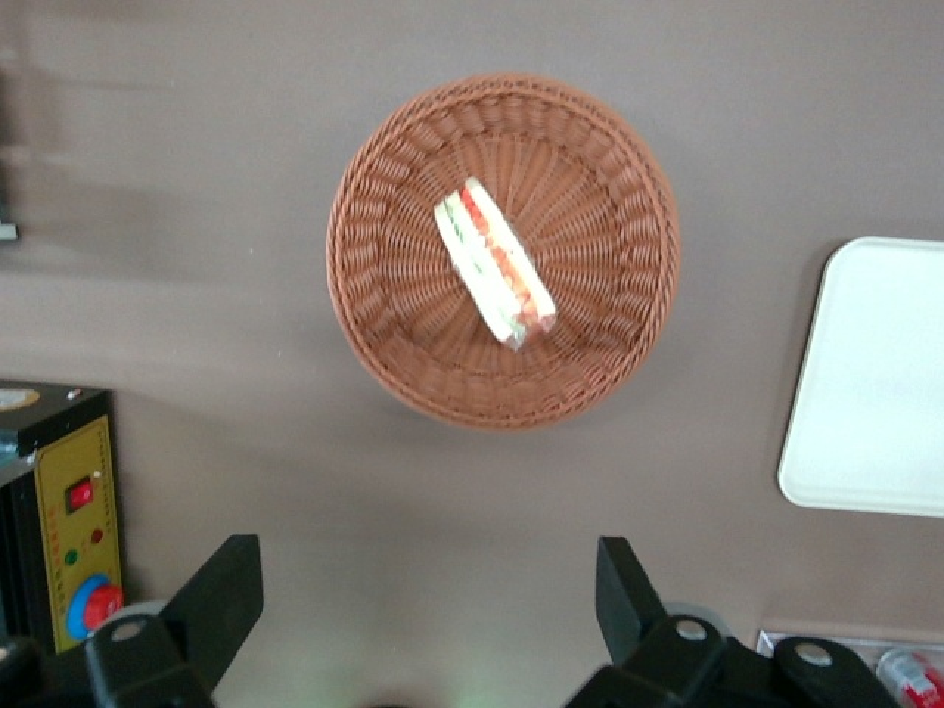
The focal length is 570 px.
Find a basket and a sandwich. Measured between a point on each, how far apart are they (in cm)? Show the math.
Basket: pixel (387, 193), depth ≈ 49.7 cm
Sandwich: pixel (494, 266), depth ≈ 44.0 cm
Difference across the image ≈ 11.7 cm
Depth difference = 49.7 − 44.0 = 5.7 cm
Distance = √(difference across the image² + depth difference²) = √(11.7² + 5.7²) = 13.0 cm
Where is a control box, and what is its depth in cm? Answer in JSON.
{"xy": [59, 516], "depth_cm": 49.9}
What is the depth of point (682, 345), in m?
0.545
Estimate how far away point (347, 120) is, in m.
0.502
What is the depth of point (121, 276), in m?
0.542
